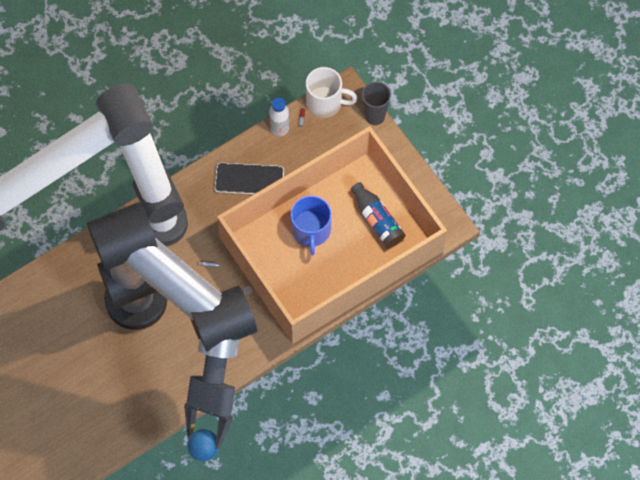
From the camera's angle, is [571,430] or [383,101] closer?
[383,101]

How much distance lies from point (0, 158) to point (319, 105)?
4.025 ft

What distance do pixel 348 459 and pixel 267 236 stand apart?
85.0 centimetres

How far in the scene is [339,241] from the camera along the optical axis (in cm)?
426.1

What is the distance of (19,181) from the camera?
378.2cm

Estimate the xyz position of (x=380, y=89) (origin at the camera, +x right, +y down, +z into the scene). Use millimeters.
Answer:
(137, -340, 4314)

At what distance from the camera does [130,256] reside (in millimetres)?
3791

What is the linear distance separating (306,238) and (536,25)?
1.435 m

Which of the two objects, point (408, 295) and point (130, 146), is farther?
point (408, 295)

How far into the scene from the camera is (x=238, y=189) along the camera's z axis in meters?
4.303

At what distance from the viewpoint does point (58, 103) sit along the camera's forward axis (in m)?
5.254

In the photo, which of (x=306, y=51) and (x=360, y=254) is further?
(x=306, y=51)

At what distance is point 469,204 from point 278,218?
0.994 meters

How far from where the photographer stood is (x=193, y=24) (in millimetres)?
5350

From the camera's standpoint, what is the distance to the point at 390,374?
4957 mm

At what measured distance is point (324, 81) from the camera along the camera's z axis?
4.381m

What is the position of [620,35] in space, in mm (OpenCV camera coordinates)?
(840, -572, 5342)
